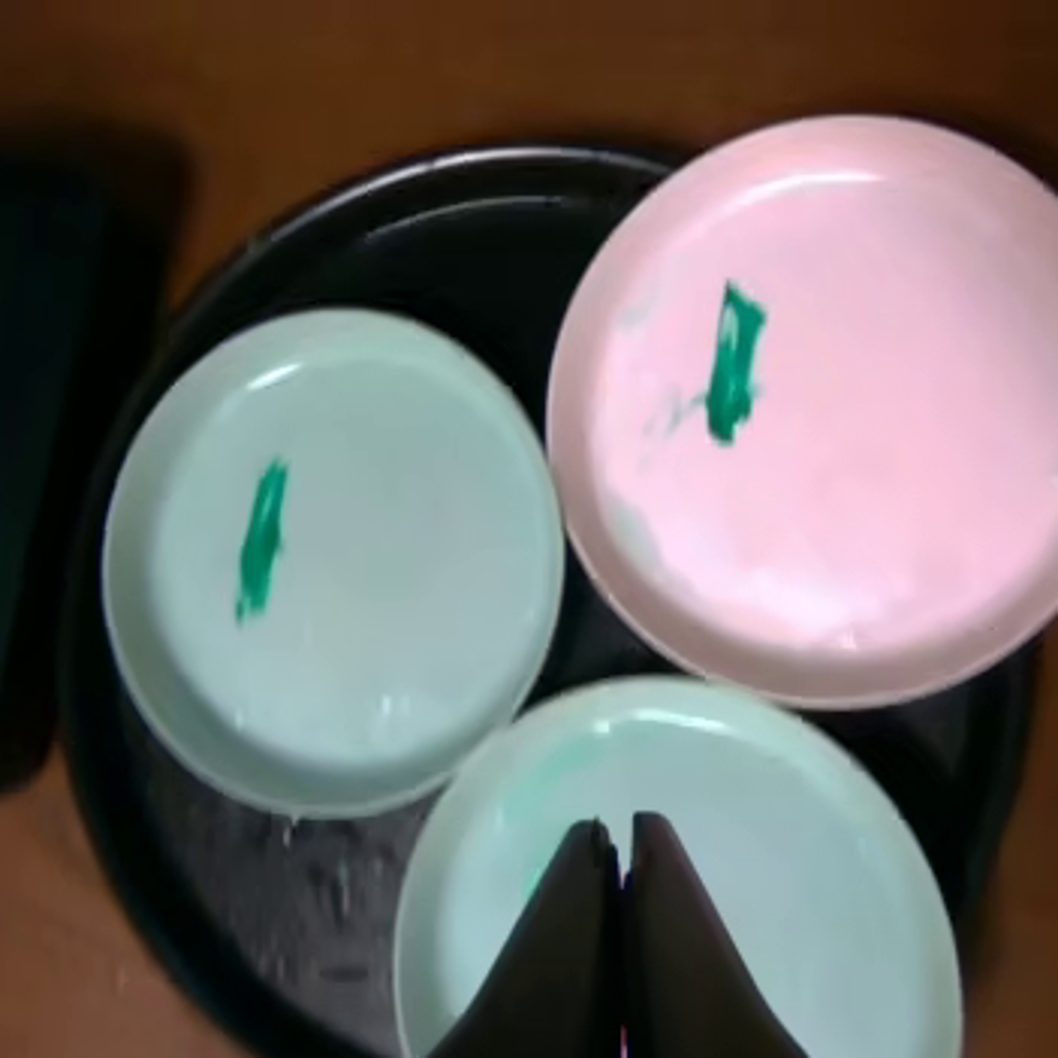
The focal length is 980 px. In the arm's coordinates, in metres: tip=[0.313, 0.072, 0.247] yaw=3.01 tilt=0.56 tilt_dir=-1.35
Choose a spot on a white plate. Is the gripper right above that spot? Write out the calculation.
White plate: pixel (330, 664)
Going straight down, the gripper lands at: (755, 715)
Error right in the picture ≈ -0.160 m
Error up in the picture ≈ 0.013 m
Picture right, in the arm's axes = (cos(yaw), sin(yaw)) = (cos(3.01), sin(3.01)) = (-0.991, 0.131)
Picture up, in the arm's axes = (-sin(yaw), cos(yaw)) = (-0.131, -0.991)
Move = error right · picture right + error up · picture up = -0.160 · (-0.991, 0.131) + 0.013 · (-0.131, -0.991) = (0.157, -0.034) m
Goal = tip + move = (0.313, 0.072) + (0.157, -0.034) = (0.470, 0.038) m
Length of the move = √(0.157² + (-0.034)²) = 0.161 m
Lined up (within 0.02 m)? 0.161 ≥ 0.02, so no
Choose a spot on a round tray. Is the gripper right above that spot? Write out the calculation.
Round tray: pixel (450, 242)
Going straight down, the gripper lands at: (755, 715)
Error right in the picture ≈ -0.113 m
Error up in the picture ≈ 0.173 m
Picture right, in the arm's axes = (cos(yaw), sin(yaw)) = (cos(3.01), sin(3.01)) = (-0.991, 0.131)
Picture up, in the arm's axes = (-sin(yaw), cos(yaw)) = (-0.131, -0.991)
Move = error right · picture right + error up · picture up = -0.113 · (-0.991, 0.131) + 0.173 · (-0.131, -0.991) = (0.089, -0.186) m
Goal = tip + move = (0.313, 0.072) + (0.089, -0.186) = (0.402, -0.114) m
Length of the move = √(0.089² + (-0.186)²) = 0.206 m
Lined up (within 0.02 m)? 0.206 ≥ 0.02, so no
